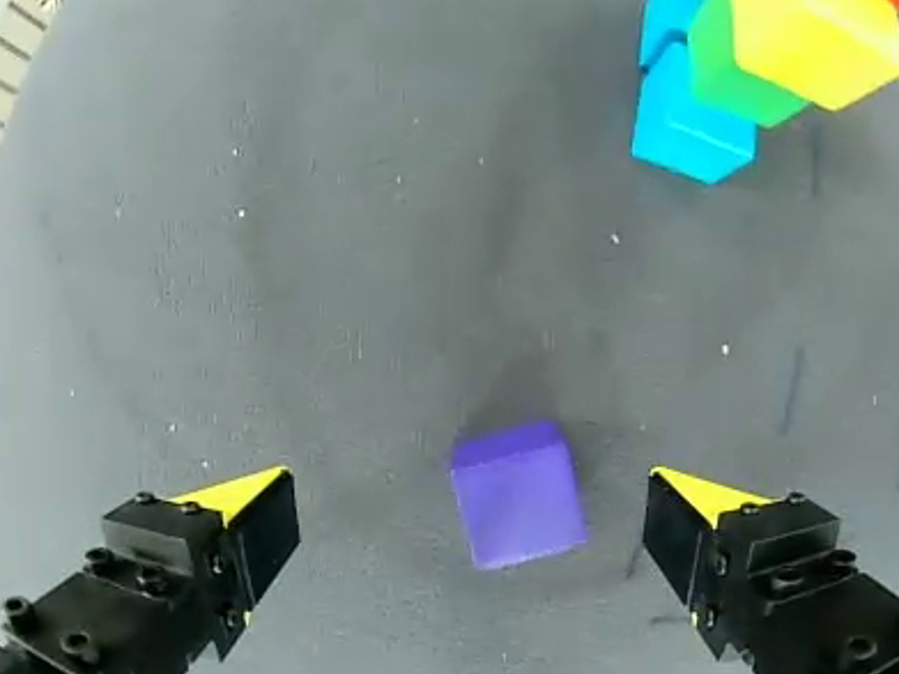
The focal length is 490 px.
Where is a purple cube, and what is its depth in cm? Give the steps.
Location: (516, 495)
Opposite edges: (458, 510), (577, 480)
Span in pixels = sqrt((577 - 458)^2 + (510 - 480)^2) = 123 px
Actual span ≈ 3.0 cm
Distance = focal length * actual span / span in pixels = 490 * 3.0 / 123 = 12.0 cm
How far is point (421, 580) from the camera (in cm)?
14.3
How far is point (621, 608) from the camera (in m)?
0.144
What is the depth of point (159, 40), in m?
0.149
